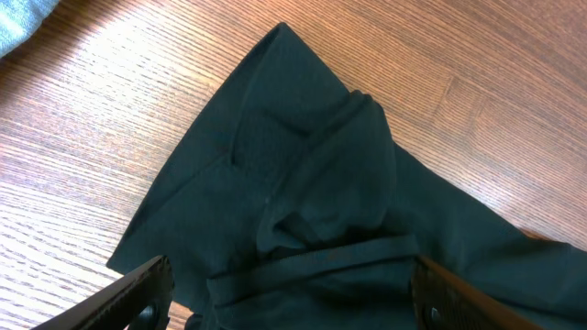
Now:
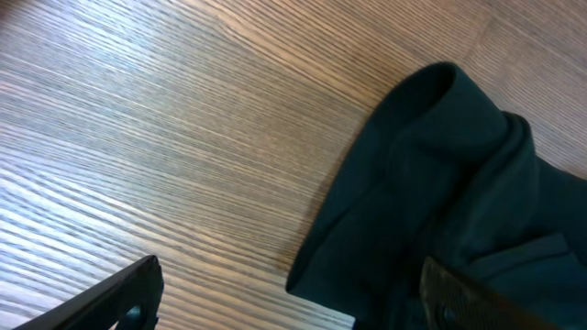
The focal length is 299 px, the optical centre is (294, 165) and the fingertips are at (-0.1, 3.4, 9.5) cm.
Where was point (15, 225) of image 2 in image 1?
[11, 281]
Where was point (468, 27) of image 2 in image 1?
[434, 85]
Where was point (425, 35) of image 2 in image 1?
[396, 93]
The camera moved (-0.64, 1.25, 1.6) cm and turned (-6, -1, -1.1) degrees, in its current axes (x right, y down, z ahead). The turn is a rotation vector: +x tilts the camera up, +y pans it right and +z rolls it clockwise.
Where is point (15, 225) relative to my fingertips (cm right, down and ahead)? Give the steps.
Same point in image 1: (11, 281)
Lens distortion: small
Corrected for the turn = (11, 281) rotated by (6, 1, 1.1) degrees = (28, 240)
Shift in y = 240 − 225 = 15 px
Pixels from centre = 240 − 165 = 75 px
Depth = (focal length × move down − pixels from centre × move ahead) ÷ shift = (299 × 1.25 − 75 × 1.6) ÷ 15 = (373.75 − 120) ÷ 15 = 253.75 ÷ 15 = 16.9 cm
Right of the camera ≈ -16.0 cm
Down from the camera ≈ 3.4 cm
From the fingertips = (right, down, depth) − fingertips = (-16.0, 3.4, 16.9) − (-0.1, 3.4, 9.5) = (-15.9, 0.0, 7.4) cm
Would the fingertips close on that exact spot? no
